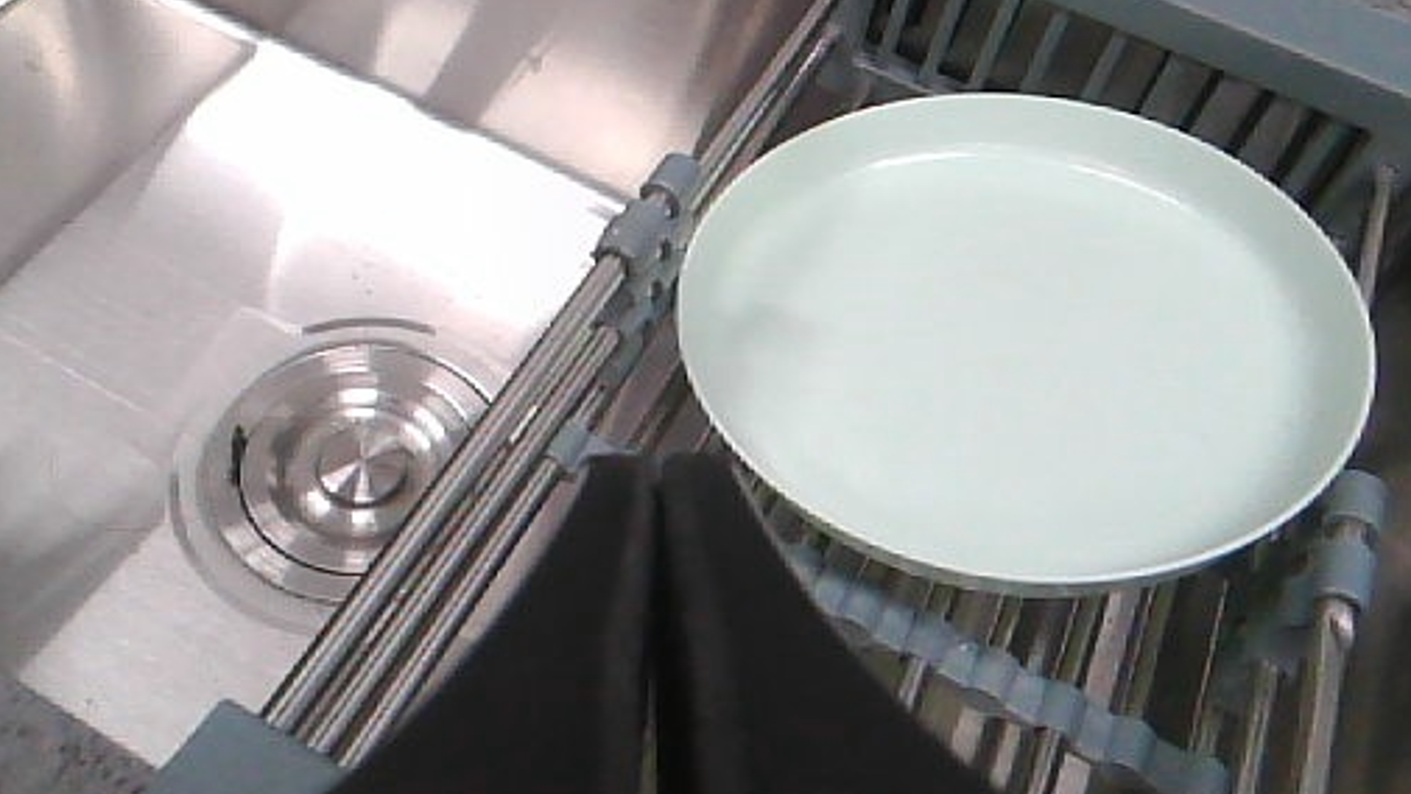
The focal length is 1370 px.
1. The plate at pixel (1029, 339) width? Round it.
Roughly 17 centimetres.
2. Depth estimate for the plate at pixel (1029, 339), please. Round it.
Roughly 37 centimetres.
